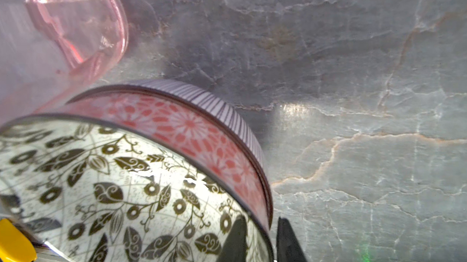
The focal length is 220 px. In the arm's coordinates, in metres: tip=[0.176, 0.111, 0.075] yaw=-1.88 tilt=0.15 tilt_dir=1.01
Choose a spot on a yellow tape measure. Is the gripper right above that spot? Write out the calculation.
Yellow tape measure: at (2, 251)
Spot straight below the gripper: (258, 231)
Error right in the image: about -0.287 m
Error up in the image: about -0.146 m
Image right, in the arm's axes = (cos(yaw), sin(yaw)) = (cos(-1.88), sin(-1.88)) = (-0.304, -0.953)
Image up, in the arm's axes = (-sin(yaw), cos(yaw)) = (0.953, -0.304)
Move = error right * image right + error up * image up = -0.287 * (-0.304, -0.953) + (-0.146) * (0.953, -0.304) = (-0.052, 0.318) m
New position = tip + move = (0.176, 0.111) + (-0.052, 0.318) = (0.124, 0.429) m
Distance to move = sqrt((-0.052)^2 + 0.318^2) = 0.322 m
Lined up (within 0.02 m)? 0.322 >= 0.02, so no
